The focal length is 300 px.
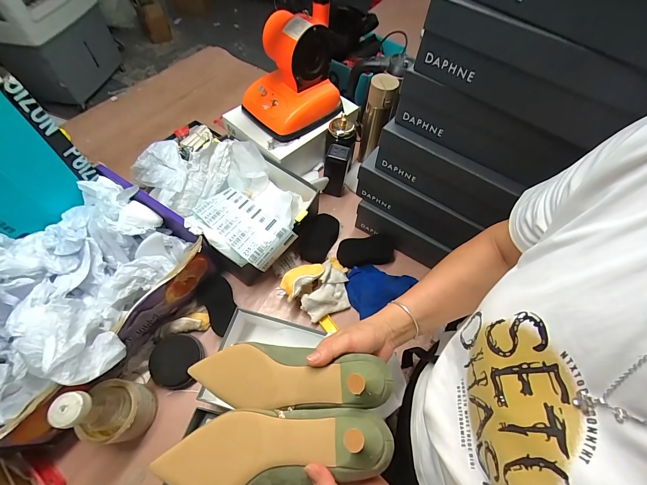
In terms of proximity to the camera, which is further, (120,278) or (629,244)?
(120,278)

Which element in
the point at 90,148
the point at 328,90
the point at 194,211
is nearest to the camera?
the point at 194,211

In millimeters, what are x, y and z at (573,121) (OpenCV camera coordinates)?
(296, -143, 353)

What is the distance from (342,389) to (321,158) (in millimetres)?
634

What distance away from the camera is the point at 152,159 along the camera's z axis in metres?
0.673

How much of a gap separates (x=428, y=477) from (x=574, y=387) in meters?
0.256

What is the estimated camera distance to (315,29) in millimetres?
630

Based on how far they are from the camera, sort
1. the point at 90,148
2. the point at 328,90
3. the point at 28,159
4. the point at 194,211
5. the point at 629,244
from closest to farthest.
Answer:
the point at 629,244 < the point at 28,159 < the point at 194,211 < the point at 328,90 < the point at 90,148

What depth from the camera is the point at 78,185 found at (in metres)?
0.571

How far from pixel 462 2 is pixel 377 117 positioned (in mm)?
379

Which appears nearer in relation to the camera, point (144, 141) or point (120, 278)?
point (120, 278)

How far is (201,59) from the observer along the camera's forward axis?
3.294ft

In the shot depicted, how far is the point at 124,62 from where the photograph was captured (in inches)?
75.90

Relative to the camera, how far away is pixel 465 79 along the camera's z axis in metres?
0.409

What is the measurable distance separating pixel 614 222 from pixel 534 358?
11.0cm

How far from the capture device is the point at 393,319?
396 millimetres

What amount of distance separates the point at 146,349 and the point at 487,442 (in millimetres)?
555

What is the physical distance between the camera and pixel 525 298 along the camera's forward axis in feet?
0.794

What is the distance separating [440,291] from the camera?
399 mm

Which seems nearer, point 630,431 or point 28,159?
point 630,431

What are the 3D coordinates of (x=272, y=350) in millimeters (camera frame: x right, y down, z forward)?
(-62, 131, 363)

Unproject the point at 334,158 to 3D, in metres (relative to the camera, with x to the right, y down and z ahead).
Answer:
(0.025, -0.194, 0.690)

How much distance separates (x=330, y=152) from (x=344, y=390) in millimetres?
516
